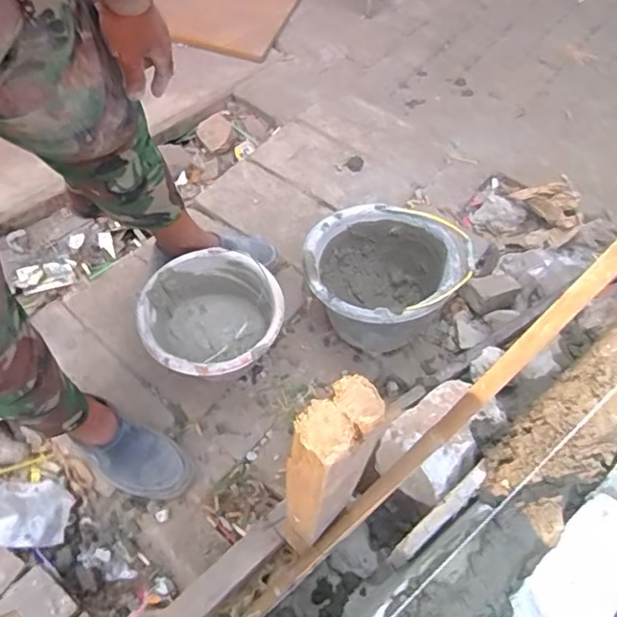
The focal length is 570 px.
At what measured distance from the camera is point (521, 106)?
5.298ft

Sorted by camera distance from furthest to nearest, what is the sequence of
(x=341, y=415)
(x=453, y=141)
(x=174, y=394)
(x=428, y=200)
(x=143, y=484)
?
1. (x=453, y=141)
2. (x=428, y=200)
3. (x=174, y=394)
4. (x=143, y=484)
5. (x=341, y=415)

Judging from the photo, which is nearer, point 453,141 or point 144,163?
point 144,163

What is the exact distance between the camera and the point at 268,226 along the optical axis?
1337 mm

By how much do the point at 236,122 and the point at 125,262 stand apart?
0.56 meters

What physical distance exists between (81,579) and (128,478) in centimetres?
18.2

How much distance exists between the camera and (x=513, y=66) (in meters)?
1.72

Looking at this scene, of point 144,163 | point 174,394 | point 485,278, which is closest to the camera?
point 144,163

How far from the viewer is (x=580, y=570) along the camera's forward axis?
598 mm

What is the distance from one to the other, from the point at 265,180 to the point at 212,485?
29.56 inches

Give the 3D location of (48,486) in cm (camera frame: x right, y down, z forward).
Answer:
(-47.8, 32.5, 105.7)

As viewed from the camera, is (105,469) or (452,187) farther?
(452,187)

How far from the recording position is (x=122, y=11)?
1.888 ft

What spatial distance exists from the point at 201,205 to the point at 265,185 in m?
0.17

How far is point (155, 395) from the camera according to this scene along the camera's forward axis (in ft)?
3.70

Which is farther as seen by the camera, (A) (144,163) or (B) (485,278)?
(B) (485,278)

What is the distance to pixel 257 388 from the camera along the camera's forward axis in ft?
3.75

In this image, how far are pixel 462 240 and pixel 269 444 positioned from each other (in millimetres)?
536

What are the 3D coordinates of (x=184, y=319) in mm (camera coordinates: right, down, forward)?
(-243, 21, 1111)

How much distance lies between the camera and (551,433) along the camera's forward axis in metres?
0.69

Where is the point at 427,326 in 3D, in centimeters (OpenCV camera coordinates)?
(25.3, 3.7, 122.1)

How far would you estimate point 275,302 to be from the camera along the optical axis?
1041 millimetres

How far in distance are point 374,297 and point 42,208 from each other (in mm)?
843
